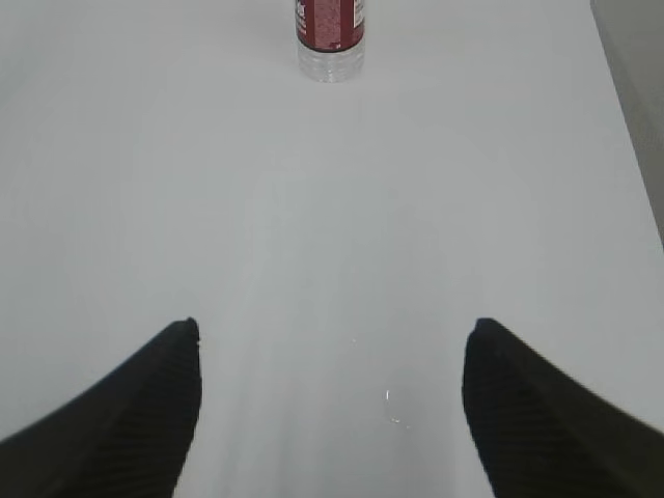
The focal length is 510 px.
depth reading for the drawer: No drawer visible
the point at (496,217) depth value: 39.8 centimetres
